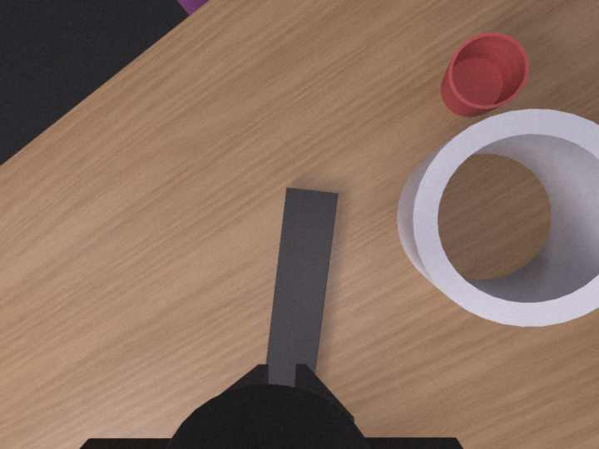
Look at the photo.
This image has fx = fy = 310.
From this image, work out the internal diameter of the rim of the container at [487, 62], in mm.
36
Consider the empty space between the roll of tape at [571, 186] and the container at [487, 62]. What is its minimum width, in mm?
9
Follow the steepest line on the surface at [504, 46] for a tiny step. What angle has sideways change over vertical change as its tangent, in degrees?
5
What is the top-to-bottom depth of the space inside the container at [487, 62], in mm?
19
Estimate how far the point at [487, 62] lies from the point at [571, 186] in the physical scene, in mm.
83
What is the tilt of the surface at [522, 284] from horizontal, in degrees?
90
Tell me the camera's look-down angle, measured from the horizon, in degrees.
81
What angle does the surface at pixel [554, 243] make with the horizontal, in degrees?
90
